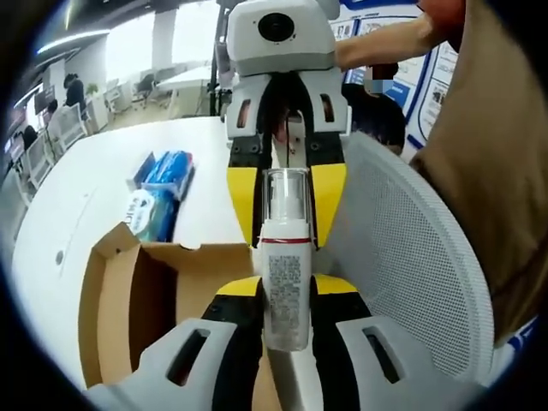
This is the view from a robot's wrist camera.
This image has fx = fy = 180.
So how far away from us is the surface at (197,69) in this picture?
The camera is 2390 millimeters from the surface at (197,69).
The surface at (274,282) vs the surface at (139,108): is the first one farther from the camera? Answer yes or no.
no
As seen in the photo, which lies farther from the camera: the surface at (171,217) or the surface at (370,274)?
The surface at (171,217), by depth.
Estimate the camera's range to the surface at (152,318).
Roughly 153 millimeters.
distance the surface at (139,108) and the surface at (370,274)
Approximately 4694 millimeters.
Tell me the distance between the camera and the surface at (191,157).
Roughly 410 millimeters.
